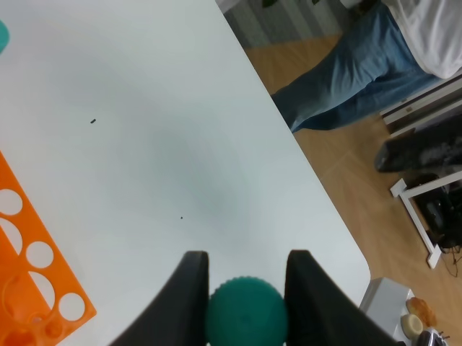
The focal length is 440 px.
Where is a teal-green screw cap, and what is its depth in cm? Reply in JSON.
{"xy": [245, 316], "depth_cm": 9.2}
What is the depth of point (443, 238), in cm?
344.0
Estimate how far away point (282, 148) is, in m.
0.572
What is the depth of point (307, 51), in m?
2.464
